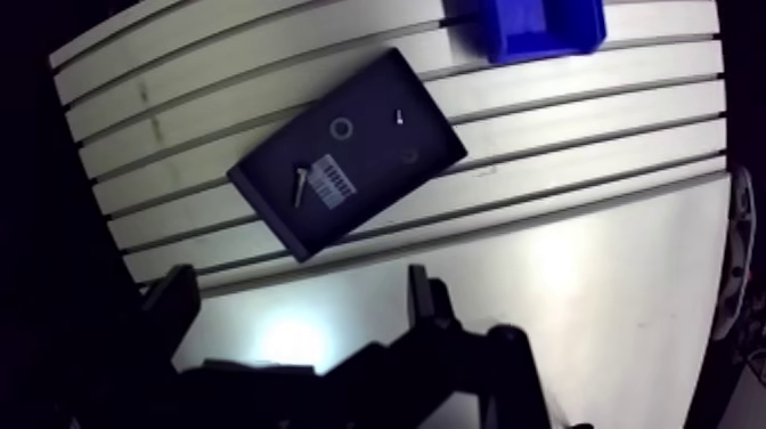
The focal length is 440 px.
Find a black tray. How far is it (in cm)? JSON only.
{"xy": [373, 142], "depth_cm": 43.3}
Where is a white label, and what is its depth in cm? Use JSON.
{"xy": [331, 184], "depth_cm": 45.0}
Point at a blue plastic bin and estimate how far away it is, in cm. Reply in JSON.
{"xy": [536, 29], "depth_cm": 38.7}
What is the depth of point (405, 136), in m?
0.431
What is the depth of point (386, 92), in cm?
41.4
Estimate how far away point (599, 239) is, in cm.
46.8
